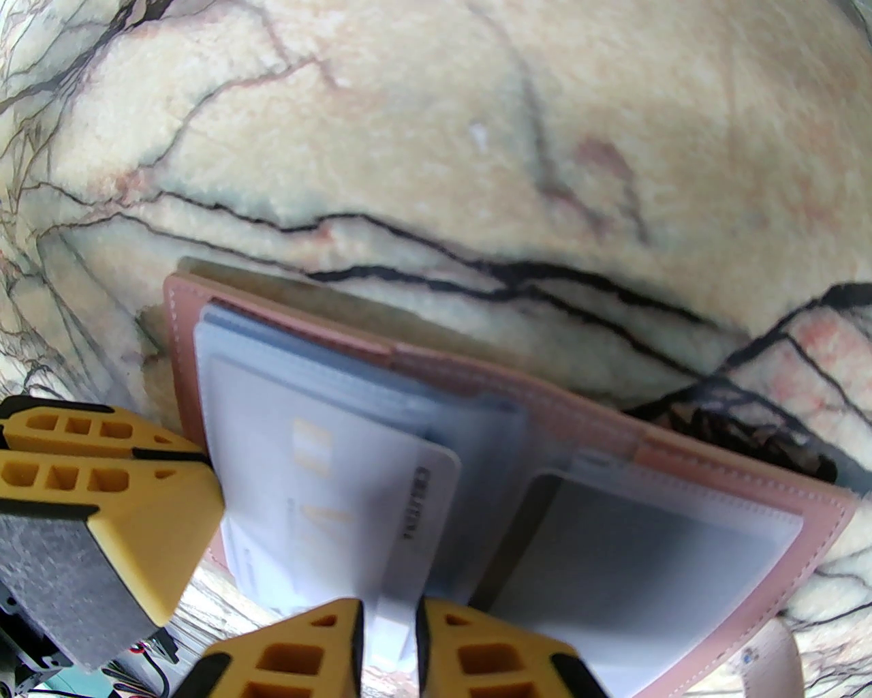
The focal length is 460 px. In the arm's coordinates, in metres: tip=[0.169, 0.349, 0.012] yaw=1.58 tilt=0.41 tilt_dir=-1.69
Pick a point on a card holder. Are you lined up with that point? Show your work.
Card holder: at (567, 422)
Where the gripper would land: (405, 579)
Offset right in the image ≈ 0.024 m
Offset up in the image ≈ 0.044 m
Image right, in the arm's axes = (cos(yaw), sin(yaw)) = (cos(1.58), sin(1.58)) = (-0.009, 1.000)
Image up, in the arm's axes = (-sin(yaw), cos(yaw)) = (-1.000, -0.009)
Move = offset right × image right + offset up × image up = 0.024 × (-0.009, 1.000) + 0.044 × (-1.000, -0.009) = (-0.044, 0.024) m
New position = tip + move = (0.169, 0.349) + (-0.044, 0.024) = (0.125, 0.373) m
Distance to move = √((-0.044)² + 0.024²) = 0.050 m
Lined up (within 0.02 m)? 0.050 ≥ 0.02, so no
